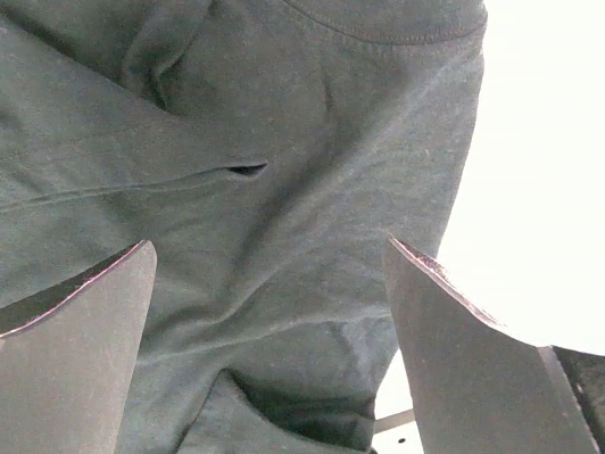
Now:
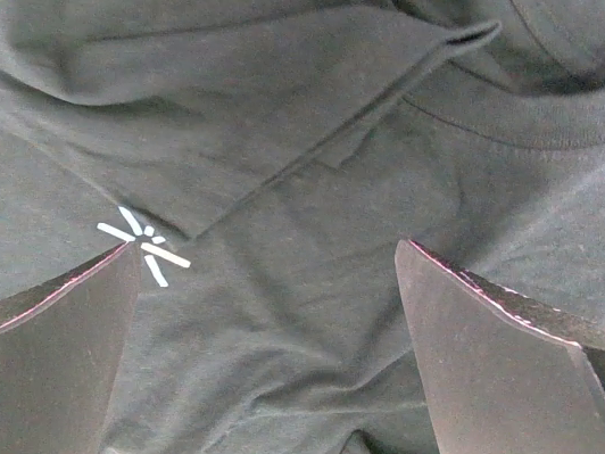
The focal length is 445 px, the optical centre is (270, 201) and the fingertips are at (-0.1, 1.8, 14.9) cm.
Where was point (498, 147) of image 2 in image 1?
[363, 46]
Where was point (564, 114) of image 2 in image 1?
[421, 9]
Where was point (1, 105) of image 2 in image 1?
out of view
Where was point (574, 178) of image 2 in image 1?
[426, 75]
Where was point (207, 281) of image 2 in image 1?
[48, 210]
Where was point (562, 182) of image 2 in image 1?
[416, 79]
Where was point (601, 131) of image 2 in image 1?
[450, 27]
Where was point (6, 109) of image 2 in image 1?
out of view
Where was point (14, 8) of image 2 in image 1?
out of view
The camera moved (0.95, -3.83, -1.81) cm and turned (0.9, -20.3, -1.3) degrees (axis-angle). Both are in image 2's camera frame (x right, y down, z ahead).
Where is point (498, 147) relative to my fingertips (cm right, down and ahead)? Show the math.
In image 1: (363, 46)
Lens distortion: small
With the camera's turn undone = (363, 46) rotated by (-0.9, 20.3, 1.3) degrees = (552, 35)
Disparity in y = 35 - 147 = -112 px
Pixels from centre = 35 - 201 = -166 px
Depth = (focal length * move down - pixels from centre * move ahead) / disparity = (445 * (-3.83) - (-166) * (-1.81)) / (-112) = (-1704.35 - 300.46) / (-112) = -2004.81 / (-112) = 17.9 cm
Right of the camera = (x - centre x) * depth / focal length = (498 - 270) * 17.9 / 445 = 9.2 cm
Down from the camera = (y - centre y) * depth / focal length = (147 - 201) * 17.9 / 445 = -2.2 cm
From the fingertips = (right, down, depth) - fingertips = (9.2, -2.2, 17.9) - (-0.1, 1.8, 14.9) = (9.3, -4.0, 3.0) cm
Between the fingers? no
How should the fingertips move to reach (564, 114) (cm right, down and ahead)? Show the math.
In image 1: (421, 9)
Lens distortion: small
With the camera's turn undone = (421, 9) rotated by (-0.9, 20.3, 1.3) degrees = (634, -18)
Disparity in y = -18 - 114 = -132 px
Pixels from centre = -18 - 201 = -219 px
Depth = (focal length * move down - pixels from centre * move ahead) / disparity = (445 * (-3.83) - (-219) * (-1.81)) / (-132) = (-1704.35 - 396.39) / (-132) = -2100.74 / (-132) = 15.9 cm
Right of the camera = (x - centre x) * depth / focal length = (564 - 270) * 15.9 / 445 = 10.5 cm
Down from the camera = (y - centre y) * depth / focal length = (114 - 201) * 15.9 / 445 = -3.1 cm
From the fingertips = (right, down, depth) - fingertips = (10.5, -3.1, 15.9) - (-0.1, 1.8, 14.9) = (10.6, -4.9, 1.0) cm
Between the fingers? no
